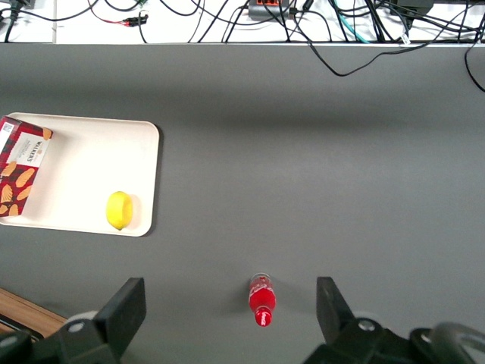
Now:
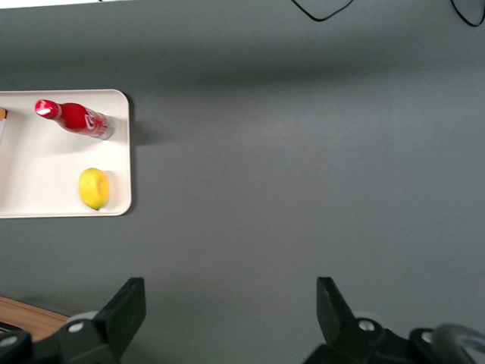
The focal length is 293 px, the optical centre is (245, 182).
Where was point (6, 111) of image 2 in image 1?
[52, 132]
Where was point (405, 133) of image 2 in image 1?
[414, 186]
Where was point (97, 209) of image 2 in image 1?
[119, 229]
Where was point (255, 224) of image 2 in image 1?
[263, 258]
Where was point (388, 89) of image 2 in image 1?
[401, 144]
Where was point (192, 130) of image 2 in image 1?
[214, 165]
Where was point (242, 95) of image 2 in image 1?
[263, 138]
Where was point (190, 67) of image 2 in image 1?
[218, 107]
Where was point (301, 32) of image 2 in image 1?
[323, 85]
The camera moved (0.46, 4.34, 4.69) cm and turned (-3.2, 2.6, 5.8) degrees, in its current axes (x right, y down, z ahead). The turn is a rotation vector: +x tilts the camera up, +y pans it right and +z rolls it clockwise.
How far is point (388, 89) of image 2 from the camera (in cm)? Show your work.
Match in image 1: (401, 144)
Lens distortion: small
Corrected for the turn = (401, 144) rotated by (3.2, -2.6, -5.8) degrees = (380, 114)
Disparity in y = 114 − 89 = 25 px
Pixels from centre = 114 − 182 = -68 px
Depth = (focal length × move down − pixels from centre × move ahead) / disparity = (293 × 4.34 − (-68) × 4.69) / 25 = (1271.62 − (-318.92)) / 25 = 1590.54 / 25 = 63.6 cm
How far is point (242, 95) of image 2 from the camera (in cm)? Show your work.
Match in image 1: (263, 138)
Lens distortion: small
Corrected for the turn = (263, 138) rotated by (3.2, -2.6, -5.8) degrees = (244, 120)
Disparity in y = 120 − 95 = 25 px
Pixels from centre = 120 − 182 = -62 px
Depth = (focal length × move down − pixels from centre × move ahead) / disparity = (293 × 4.34 − (-62) × 4.69) / 25 = (1271.62 − (-290.78)) / 25 = 1562.4 / 25 = 62.5 cm
